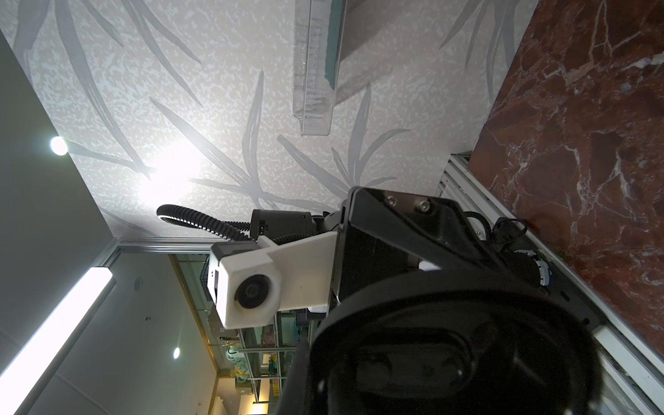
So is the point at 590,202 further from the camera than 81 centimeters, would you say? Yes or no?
no
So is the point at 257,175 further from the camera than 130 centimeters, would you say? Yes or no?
no
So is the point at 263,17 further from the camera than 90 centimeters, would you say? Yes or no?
no
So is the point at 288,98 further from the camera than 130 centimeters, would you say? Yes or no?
no
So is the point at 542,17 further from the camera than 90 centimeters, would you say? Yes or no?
no
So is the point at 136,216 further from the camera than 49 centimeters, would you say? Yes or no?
yes
